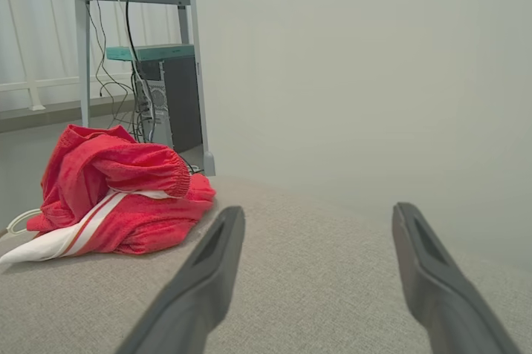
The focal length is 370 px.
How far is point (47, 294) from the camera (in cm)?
33.3
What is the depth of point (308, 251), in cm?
39.7
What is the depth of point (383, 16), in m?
0.673
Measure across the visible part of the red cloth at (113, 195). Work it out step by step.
Real size ≈ 17.1 cm
Opposite edges: (47, 166), (190, 229)
Apparent size = √((190 − 47)² + (229 − 166)²) = 156 px
